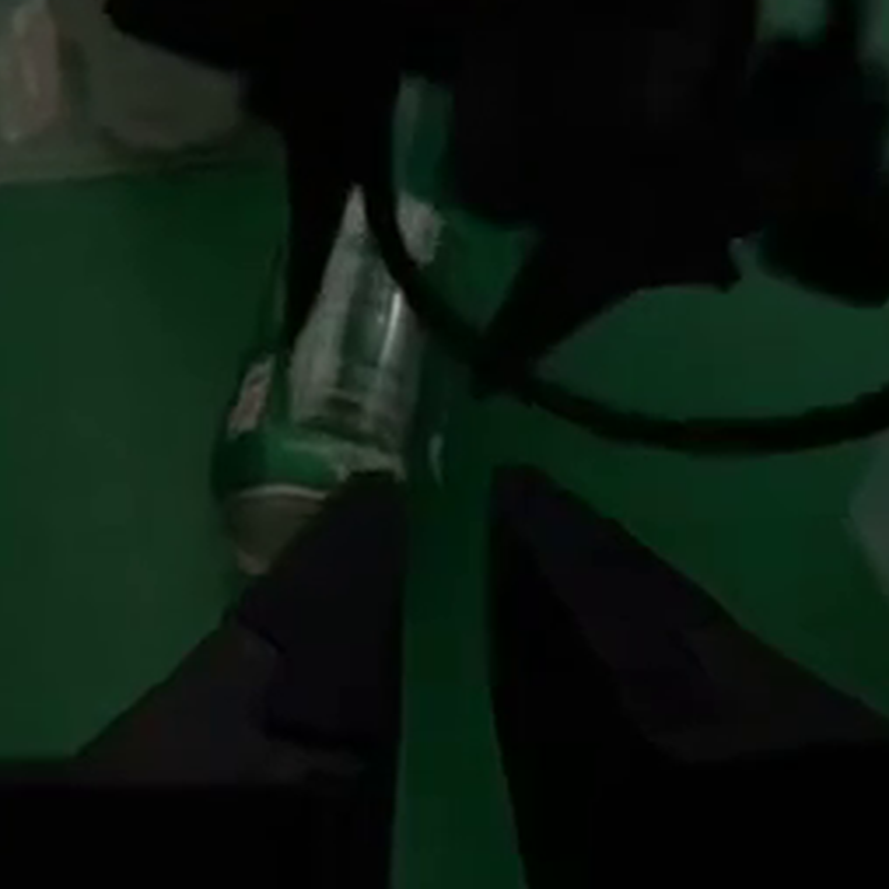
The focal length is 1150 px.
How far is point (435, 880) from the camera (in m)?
0.290
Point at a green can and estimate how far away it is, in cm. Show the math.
Position in the image: (320, 411)
Opposite edges: (242, 366), (412, 423)
Apparent size = √((412 − 242)² + (423 − 366)²) = 179 px
Real size ≈ 5.1 cm
Depth = focal length × real size ÷ apparent size = 1150 × 5.1 ÷ 179 = 32.8 cm
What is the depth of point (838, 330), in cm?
41.2
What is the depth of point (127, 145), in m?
0.460
